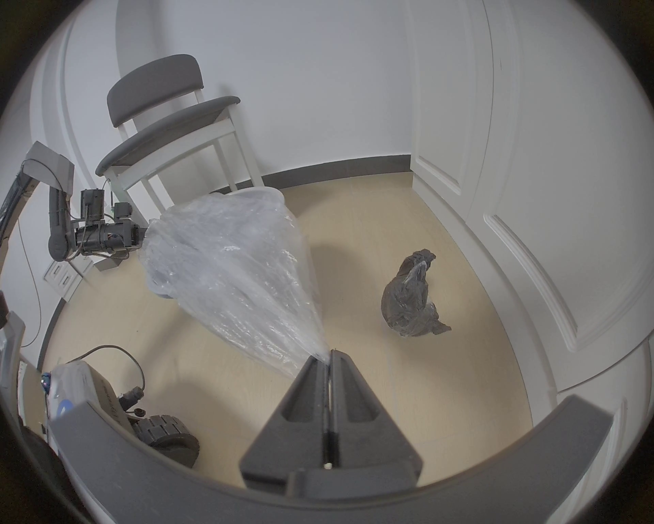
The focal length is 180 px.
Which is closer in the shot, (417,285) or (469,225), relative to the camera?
(417,285)

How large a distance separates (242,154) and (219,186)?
0.602 m

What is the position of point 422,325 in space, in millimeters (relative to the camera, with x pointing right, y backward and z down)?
(135, -220, 88)

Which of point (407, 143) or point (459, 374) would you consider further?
point (407, 143)

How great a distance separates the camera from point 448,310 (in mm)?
314

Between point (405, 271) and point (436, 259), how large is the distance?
23.6 cm

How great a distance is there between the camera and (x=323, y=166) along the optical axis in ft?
2.700

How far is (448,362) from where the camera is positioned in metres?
0.249

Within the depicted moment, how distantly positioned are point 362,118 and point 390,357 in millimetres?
903

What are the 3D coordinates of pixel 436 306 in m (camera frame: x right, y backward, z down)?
(0.232, -0.328, 0.092)

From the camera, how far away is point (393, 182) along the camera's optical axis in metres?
0.757

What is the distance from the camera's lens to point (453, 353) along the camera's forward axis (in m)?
0.256

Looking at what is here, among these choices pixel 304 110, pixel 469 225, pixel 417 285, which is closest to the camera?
pixel 417 285

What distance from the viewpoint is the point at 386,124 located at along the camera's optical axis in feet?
2.168

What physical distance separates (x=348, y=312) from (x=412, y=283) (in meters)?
0.189

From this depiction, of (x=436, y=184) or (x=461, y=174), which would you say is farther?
(x=436, y=184)

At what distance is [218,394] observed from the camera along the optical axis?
0.871 ft

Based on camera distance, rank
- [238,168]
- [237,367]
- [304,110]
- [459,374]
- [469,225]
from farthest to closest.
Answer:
[238,168], [304,110], [469,225], [237,367], [459,374]

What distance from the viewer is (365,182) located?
31.18 inches

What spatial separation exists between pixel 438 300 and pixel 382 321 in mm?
137

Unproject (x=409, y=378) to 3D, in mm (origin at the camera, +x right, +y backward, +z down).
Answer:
(142, -248, 196)

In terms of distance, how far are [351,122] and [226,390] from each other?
1024 millimetres

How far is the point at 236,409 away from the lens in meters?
0.246
